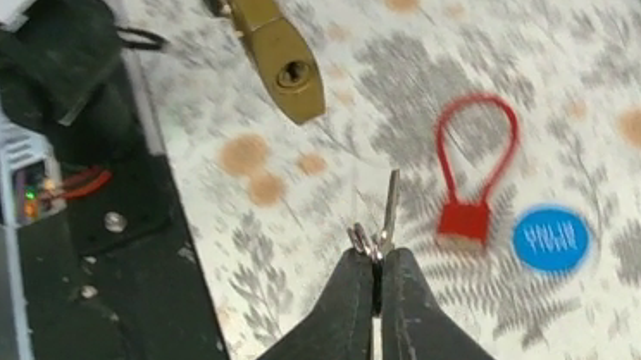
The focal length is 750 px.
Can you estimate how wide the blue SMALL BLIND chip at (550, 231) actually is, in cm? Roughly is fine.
Close to 5cm.
